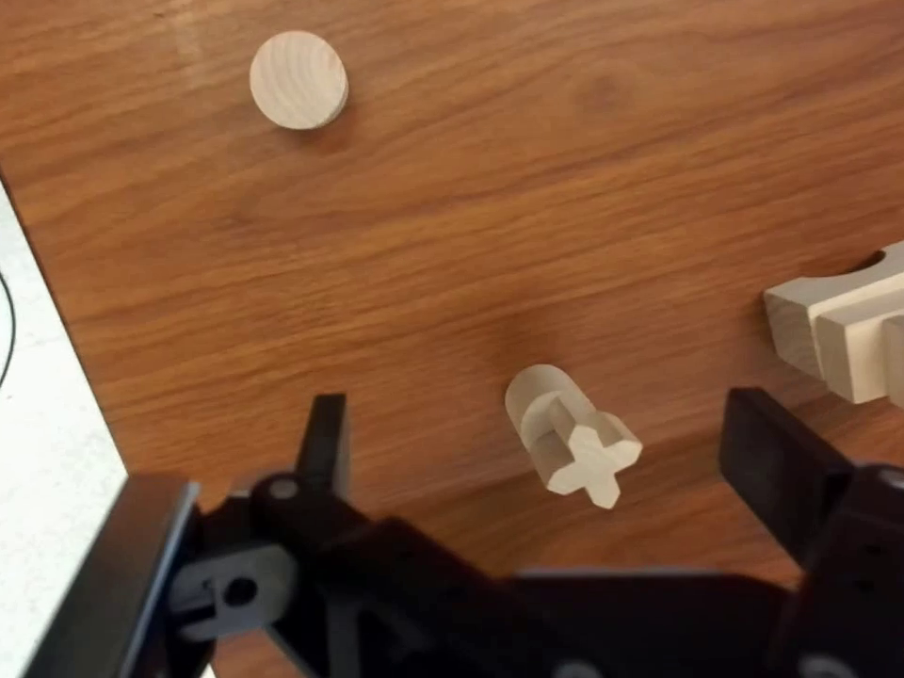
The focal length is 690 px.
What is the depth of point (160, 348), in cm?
26.4
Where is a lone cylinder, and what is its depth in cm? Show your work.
Position in the image: (299, 79)
Endpoints: (250, 92), (345, 69)
Size in pixels = √((345 − 250)² + (92 − 69)²) = 98 px
True size ≈ 2.9 cm
Depth = focal length × true size / size in pixels = 690 × 2.9 / 98 = 20.4 cm
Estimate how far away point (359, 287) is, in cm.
26.0
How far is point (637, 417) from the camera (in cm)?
27.9
